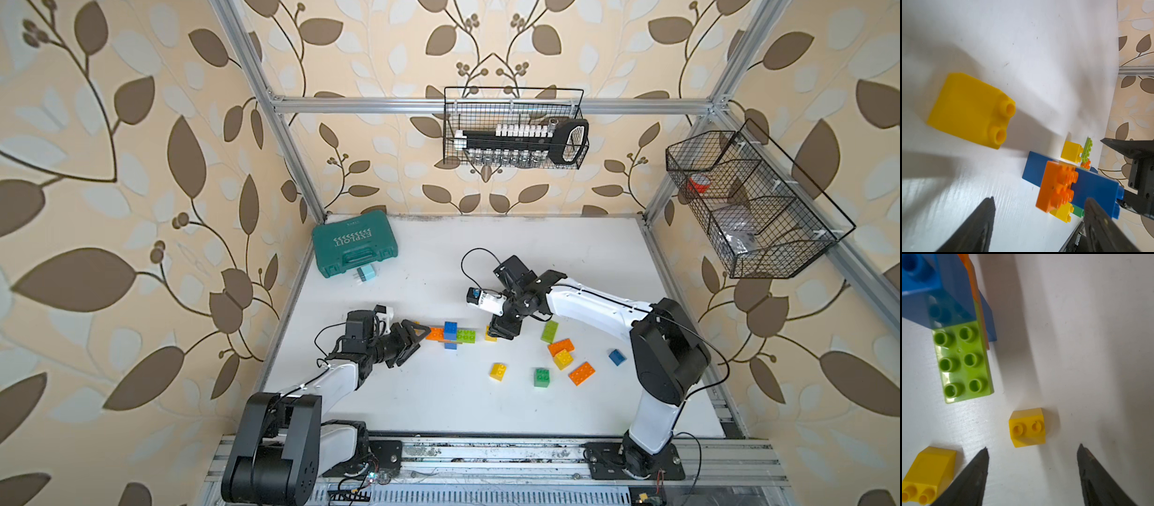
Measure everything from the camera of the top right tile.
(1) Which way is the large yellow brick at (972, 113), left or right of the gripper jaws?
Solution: Left.
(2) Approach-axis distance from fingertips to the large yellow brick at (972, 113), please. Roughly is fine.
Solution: Approx. 1 cm.
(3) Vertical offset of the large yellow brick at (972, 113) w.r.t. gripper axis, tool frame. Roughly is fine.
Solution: Up: 6 cm.
